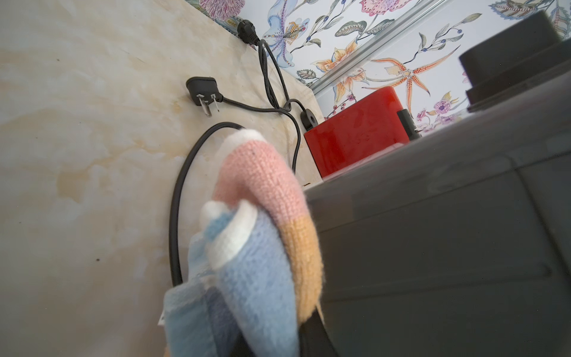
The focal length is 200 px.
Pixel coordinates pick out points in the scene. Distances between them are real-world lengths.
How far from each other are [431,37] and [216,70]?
65.7 centimetres

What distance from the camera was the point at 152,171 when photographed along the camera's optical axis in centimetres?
16.6

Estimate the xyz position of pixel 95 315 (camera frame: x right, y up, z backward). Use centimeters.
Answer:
(-10.5, -7.4, -11.1)

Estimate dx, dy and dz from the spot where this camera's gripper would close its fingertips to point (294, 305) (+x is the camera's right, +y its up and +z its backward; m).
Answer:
(0.003, 0.014, 0.035)

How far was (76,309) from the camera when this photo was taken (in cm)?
10.7

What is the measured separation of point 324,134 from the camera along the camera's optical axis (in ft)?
1.478

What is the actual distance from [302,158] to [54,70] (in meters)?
0.340

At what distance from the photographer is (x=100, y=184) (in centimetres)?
13.5

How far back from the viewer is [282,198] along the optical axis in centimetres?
6.3

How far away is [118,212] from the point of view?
137 millimetres

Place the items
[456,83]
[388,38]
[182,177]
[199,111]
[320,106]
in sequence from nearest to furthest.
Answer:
[182,177], [199,111], [456,83], [388,38], [320,106]

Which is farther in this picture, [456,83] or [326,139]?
[456,83]

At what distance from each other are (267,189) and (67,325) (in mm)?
133

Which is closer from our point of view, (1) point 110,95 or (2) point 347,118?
(1) point 110,95

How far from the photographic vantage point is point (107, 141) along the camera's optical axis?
0.148 m

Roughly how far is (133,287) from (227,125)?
0.610 feet

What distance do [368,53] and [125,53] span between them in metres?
0.696

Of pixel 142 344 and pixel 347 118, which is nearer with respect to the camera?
pixel 142 344

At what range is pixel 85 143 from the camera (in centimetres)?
13.7

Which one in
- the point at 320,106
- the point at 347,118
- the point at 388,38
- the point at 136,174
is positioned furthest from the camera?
the point at 320,106

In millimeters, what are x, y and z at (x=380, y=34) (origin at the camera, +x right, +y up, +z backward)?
(306, 410, -626)

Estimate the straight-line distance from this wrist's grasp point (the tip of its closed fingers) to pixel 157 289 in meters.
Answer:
0.100

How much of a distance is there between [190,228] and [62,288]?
0.255 ft

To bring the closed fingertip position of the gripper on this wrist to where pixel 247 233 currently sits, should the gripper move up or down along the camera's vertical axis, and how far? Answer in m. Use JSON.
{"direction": "up", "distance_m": 0.035}

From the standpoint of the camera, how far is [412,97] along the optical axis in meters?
0.623

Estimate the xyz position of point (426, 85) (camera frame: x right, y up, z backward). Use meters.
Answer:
(0.435, 0.249, -0.603)

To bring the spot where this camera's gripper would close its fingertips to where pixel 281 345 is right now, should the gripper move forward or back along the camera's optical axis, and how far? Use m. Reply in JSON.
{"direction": "back", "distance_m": 0.041}
